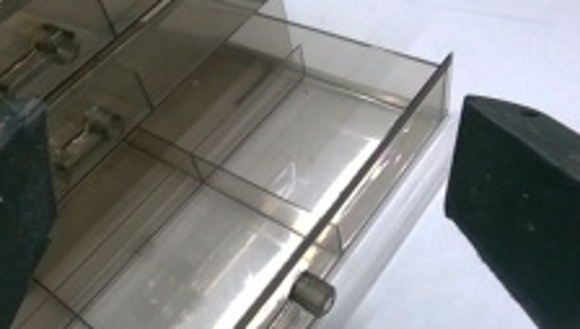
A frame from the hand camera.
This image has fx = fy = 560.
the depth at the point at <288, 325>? approx. 165 mm
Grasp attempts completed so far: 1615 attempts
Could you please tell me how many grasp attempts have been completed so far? So far, 1615 grasp attempts have been completed.
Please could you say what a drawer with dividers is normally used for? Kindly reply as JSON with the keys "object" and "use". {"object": "drawer with dividers", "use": "storing and sorting small items"}
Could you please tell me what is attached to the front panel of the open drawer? A small round knob is on the front panel of the open drawer.
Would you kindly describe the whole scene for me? A see-through, smoky plastic drawer with inner dividers is pulled open from a unit that has more drawers beside it. The unit is on a pale surface, and dark gripper fingers show at the left and right edges. The open drawer appears to be empty.
